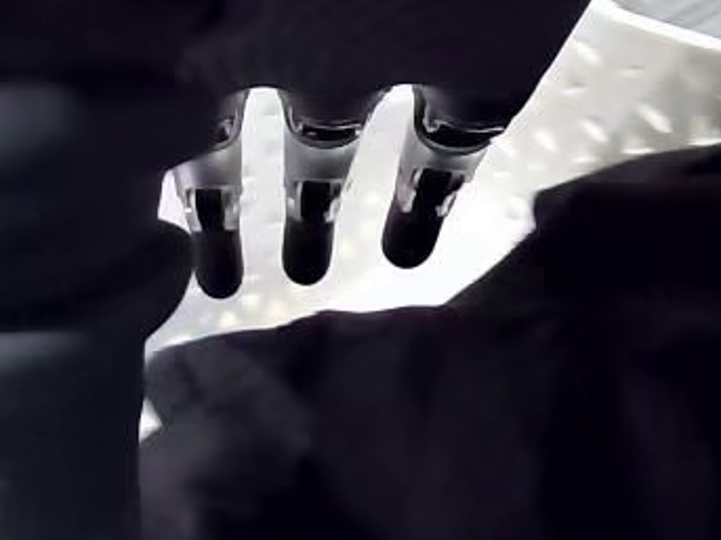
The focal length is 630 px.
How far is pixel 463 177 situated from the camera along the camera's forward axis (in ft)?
0.488

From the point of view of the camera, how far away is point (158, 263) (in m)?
0.061

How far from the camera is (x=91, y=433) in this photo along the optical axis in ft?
0.197

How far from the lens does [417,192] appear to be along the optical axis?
15.2cm

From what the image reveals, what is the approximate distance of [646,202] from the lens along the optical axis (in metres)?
0.184

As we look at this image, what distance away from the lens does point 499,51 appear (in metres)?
0.080

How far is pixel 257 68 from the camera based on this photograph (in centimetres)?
6.8

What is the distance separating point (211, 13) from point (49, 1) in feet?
0.048

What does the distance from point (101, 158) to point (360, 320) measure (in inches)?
5.42

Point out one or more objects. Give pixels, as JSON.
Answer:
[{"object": "black cloth", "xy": [585, 442]}]

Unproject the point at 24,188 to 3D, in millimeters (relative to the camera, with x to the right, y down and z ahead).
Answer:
(-26, -6, 47)

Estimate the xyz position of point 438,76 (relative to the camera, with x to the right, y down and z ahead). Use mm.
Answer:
(9, -23, 82)

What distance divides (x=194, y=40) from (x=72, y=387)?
32mm

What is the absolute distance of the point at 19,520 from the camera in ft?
0.193
